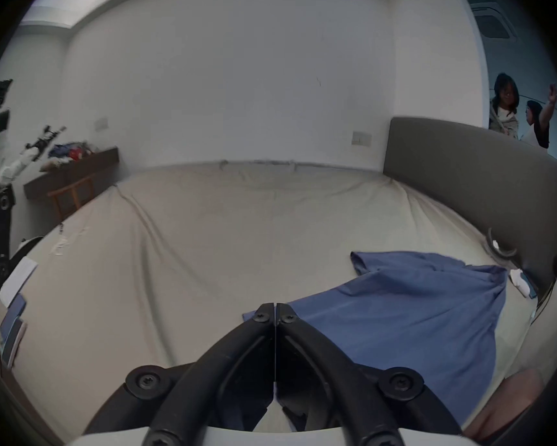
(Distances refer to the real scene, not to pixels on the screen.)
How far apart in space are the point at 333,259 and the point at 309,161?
1.081 m

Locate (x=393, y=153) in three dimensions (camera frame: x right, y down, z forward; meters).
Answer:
(0.906, -0.544, 1.205)

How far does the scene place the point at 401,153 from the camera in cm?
111.3

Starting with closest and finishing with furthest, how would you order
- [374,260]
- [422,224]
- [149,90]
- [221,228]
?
[374,260] < [221,228] < [422,224] < [149,90]

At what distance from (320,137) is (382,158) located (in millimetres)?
573

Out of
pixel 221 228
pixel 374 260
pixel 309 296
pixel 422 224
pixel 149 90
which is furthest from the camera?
pixel 149 90

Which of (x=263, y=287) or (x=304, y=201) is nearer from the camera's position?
(x=263, y=287)

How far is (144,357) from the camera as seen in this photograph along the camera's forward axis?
0.164 meters

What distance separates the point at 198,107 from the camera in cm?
103.7

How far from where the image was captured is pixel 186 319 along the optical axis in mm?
234

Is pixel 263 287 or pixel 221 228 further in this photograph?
pixel 221 228

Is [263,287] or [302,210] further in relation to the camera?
[302,210]

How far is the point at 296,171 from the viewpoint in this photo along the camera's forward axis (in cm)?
105.1

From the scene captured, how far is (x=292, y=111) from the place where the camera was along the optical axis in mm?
1124

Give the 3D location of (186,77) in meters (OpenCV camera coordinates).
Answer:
(-0.633, -1.016, 0.908)

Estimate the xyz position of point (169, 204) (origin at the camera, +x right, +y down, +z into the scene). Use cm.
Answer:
(-39.8, -7.0, 59.3)

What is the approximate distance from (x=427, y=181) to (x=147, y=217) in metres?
1.434

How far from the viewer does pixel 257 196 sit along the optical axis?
67.6 centimetres

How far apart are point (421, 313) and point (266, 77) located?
55.50 inches

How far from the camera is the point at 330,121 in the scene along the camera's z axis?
117.4 cm

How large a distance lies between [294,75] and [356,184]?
86.3cm

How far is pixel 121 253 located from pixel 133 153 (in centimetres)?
126.1
